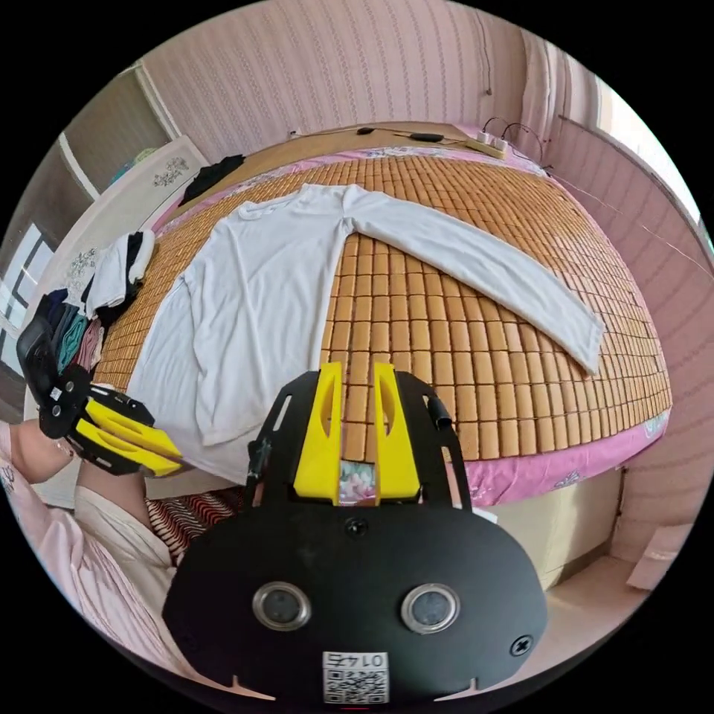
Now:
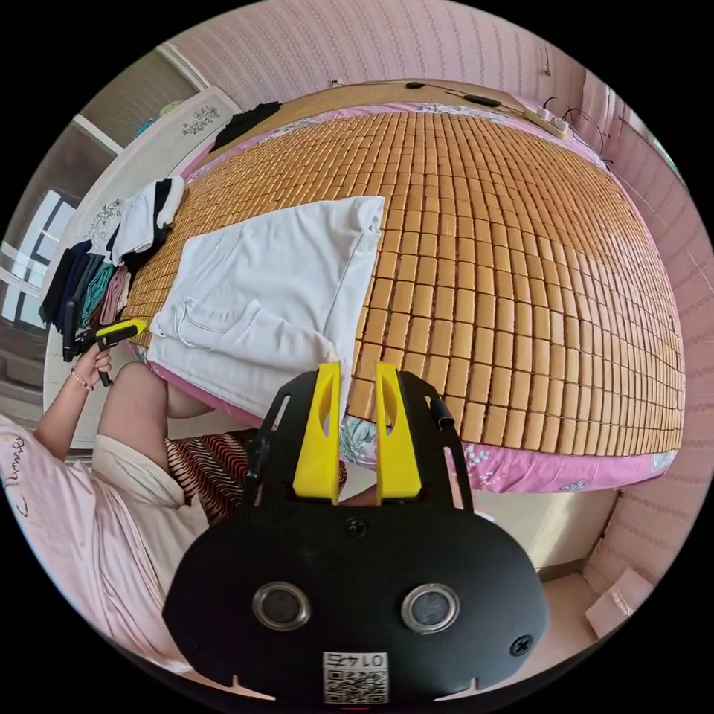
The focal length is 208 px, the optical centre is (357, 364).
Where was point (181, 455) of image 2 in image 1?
[163, 515]
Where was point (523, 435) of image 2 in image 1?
[500, 444]
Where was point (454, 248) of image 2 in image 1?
[405, 284]
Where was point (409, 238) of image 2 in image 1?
[363, 281]
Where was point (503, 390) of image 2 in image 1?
[470, 406]
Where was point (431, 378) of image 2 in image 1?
hidden
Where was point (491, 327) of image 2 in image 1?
[449, 350]
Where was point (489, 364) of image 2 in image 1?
[450, 384]
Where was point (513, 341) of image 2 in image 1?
[471, 358]
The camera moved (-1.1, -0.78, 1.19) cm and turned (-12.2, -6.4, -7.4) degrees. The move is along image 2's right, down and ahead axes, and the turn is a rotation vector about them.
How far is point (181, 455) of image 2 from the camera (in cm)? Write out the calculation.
Match in image 1: (163, 515)
Lens distortion: too large to triangulate
Depth by eye ~ 32.2 cm
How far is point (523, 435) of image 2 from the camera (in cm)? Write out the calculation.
Match in image 1: (500, 444)
Lens distortion: too large to triangulate
Depth by eye ~ 17.0 cm
